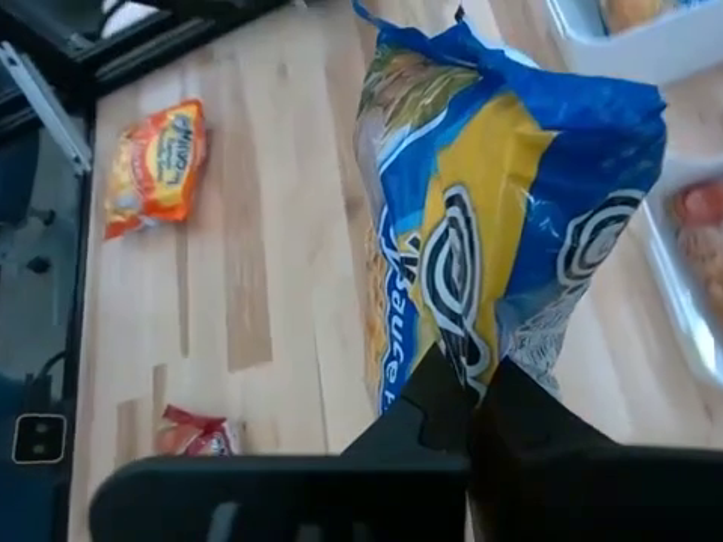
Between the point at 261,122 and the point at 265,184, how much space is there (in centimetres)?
7.6

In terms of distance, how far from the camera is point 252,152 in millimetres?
513

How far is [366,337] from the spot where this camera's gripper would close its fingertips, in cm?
28.2

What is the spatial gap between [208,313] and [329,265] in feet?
0.427

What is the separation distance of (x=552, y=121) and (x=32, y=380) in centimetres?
57.7

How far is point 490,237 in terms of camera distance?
71 millimetres

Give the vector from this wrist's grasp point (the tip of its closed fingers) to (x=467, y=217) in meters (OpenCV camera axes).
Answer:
(-0.004, -0.027, -0.032)

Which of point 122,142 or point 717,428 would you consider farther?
point 122,142

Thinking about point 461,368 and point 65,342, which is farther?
point 65,342

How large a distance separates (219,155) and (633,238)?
0.411 metres

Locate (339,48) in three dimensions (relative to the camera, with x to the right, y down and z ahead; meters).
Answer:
(-0.021, -0.229, 0.505)

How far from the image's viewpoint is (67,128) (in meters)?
0.605

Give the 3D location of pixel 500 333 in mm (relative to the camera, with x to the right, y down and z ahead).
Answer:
(22, 10, 76)

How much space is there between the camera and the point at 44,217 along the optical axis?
1687 millimetres

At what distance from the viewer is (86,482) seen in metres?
0.468

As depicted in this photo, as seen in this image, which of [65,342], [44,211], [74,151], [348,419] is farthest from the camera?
[44,211]

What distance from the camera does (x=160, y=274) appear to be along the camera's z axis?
0.513 meters

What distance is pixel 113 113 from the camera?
634 millimetres

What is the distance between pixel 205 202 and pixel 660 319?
43.0cm

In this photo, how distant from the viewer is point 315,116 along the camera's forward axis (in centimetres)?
49.1

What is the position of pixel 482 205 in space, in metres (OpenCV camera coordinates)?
(0.018, -0.010, 0.072)

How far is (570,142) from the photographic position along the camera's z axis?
0.063 meters

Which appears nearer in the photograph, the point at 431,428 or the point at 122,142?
the point at 431,428

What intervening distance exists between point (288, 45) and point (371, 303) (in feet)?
1.048

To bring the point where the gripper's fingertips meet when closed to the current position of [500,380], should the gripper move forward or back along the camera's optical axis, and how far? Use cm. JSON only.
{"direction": "back", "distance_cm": 2.9}

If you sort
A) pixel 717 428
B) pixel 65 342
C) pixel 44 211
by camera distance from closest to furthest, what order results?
pixel 717 428
pixel 65 342
pixel 44 211

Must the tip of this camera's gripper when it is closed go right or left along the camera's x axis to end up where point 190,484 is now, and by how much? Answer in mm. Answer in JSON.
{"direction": "left", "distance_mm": 33}
